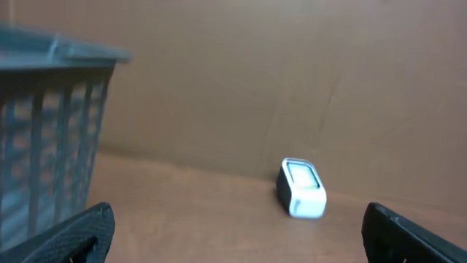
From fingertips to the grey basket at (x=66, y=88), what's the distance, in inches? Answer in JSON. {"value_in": 7.6}
